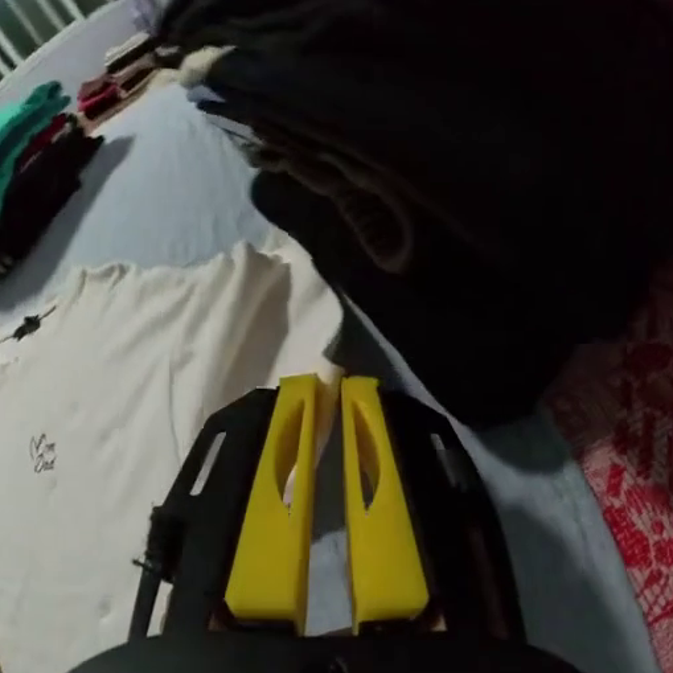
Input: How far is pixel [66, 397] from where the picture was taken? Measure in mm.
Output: Pixel [66, 397] sits about 301 millimeters away.
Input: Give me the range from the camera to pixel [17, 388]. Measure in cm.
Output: Maybe 33 centimeters.
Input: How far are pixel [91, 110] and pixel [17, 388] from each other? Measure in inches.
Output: Best guess: 95 inches.
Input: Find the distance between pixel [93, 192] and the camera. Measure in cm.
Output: Estimated at 52 centimeters.
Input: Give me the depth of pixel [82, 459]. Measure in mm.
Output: About 260 millimeters.
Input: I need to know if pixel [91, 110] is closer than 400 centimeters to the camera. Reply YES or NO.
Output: YES
